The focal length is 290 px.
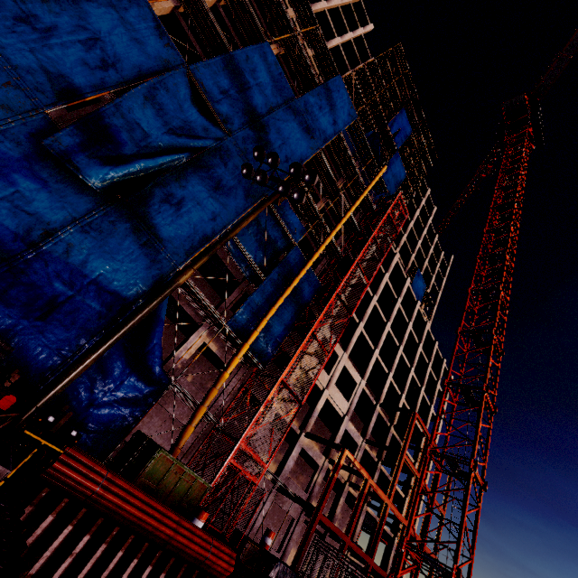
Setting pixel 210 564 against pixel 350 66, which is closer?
pixel 210 564

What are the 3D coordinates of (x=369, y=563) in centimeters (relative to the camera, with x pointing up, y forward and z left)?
(-1946, 2052, -574)

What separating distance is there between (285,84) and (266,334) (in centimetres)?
1829

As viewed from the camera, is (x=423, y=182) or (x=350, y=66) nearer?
(x=350, y=66)

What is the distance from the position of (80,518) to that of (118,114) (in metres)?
15.0

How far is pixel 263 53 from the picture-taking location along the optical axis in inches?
787

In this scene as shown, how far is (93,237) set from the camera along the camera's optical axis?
12.3m

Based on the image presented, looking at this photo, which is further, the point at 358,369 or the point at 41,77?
the point at 358,369

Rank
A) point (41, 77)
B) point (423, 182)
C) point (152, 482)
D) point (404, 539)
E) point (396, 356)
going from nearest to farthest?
point (152, 482) → point (41, 77) → point (404, 539) → point (396, 356) → point (423, 182)

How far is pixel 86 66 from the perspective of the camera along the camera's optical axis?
12594mm

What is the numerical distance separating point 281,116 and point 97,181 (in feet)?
45.4

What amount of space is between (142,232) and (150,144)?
4.35 metres

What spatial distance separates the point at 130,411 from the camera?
12.7m

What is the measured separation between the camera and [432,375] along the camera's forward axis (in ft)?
136

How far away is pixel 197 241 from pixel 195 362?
9.89 meters

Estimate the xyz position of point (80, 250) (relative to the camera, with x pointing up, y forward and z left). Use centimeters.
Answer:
(159, 1197, 862)

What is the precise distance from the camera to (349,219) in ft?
88.0

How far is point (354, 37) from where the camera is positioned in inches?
1624

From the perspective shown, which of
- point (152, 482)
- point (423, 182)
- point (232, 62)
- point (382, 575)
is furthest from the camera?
point (423, 182)

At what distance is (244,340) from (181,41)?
65.1ft

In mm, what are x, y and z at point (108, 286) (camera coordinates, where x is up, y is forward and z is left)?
(98, 12562, 7832)

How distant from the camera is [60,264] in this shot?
37.6ft

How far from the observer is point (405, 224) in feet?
164
